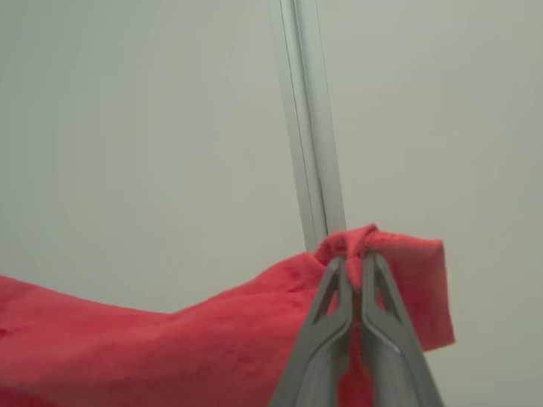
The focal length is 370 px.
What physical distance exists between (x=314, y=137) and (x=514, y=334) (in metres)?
0.413

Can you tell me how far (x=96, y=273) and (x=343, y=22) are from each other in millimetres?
641

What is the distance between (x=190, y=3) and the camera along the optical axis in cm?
67.4

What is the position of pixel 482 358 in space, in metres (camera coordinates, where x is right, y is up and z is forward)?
(0.298, -0.221, 0.463)

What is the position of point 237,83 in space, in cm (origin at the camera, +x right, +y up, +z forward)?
(-5.2, 19.5, 63.8)

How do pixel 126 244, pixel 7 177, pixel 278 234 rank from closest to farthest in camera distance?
pixel 278 234
pixel 126 244
pixel 7 177

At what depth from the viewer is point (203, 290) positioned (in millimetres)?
676

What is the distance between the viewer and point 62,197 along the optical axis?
0.817 metres

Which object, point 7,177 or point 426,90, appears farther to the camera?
point 7,177

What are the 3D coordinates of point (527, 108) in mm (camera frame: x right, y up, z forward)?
(334, 129, 436)

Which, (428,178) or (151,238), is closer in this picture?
(428,178)

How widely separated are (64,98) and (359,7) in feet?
1.928

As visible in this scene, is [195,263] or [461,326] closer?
[461,326]

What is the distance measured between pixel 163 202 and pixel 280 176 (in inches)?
9.06

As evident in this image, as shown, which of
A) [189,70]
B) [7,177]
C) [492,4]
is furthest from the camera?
[7,177]

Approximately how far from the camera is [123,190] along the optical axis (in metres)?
0.749

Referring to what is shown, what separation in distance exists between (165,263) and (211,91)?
31.3cm

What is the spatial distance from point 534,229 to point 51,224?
878 millimetres

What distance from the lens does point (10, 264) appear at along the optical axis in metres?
0.890

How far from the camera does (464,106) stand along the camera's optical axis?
47.4 cm

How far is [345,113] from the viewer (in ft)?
1.818

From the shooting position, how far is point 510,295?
446 mm

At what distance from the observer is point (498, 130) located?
454 millimetres
